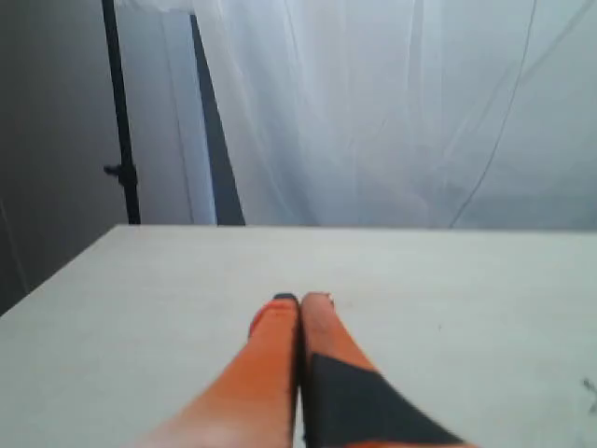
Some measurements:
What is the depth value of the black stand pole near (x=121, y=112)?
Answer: 0.797 metres
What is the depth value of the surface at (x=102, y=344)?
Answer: 0.486 metres
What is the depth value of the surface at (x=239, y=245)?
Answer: 0.694 metres
